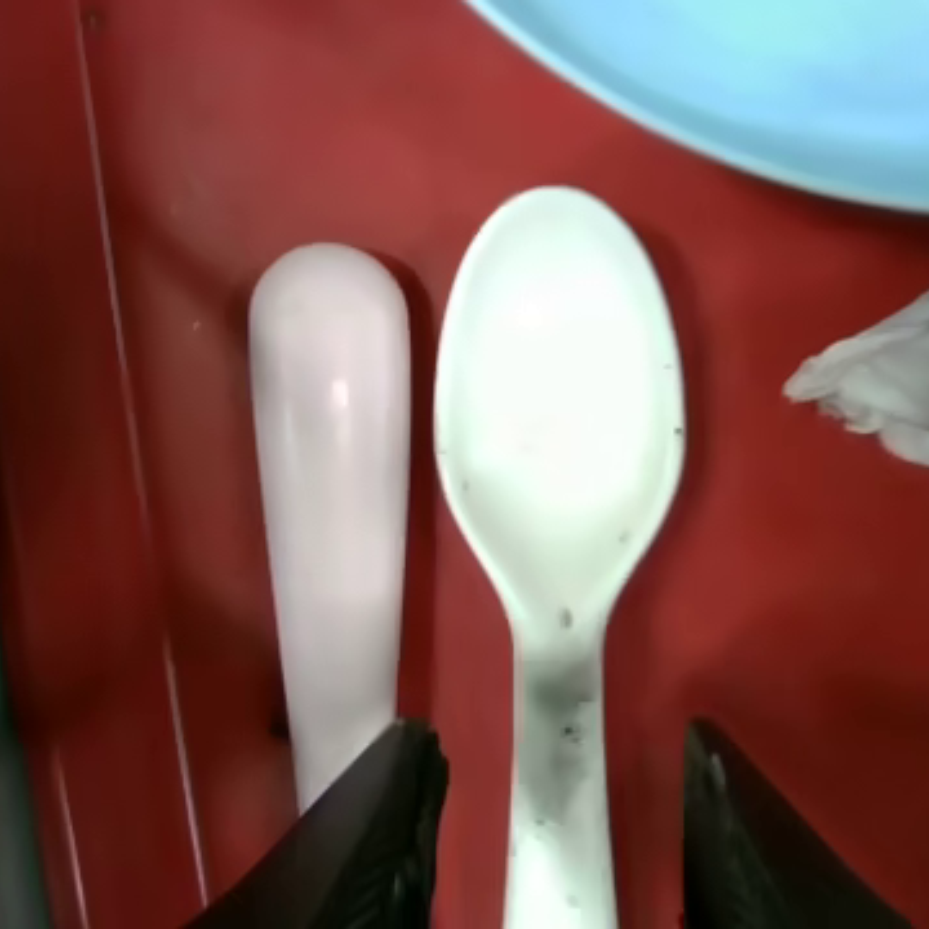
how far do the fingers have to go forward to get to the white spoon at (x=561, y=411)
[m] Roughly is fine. roughly 0.03 metres
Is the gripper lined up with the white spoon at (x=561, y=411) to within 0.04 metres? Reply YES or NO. YES
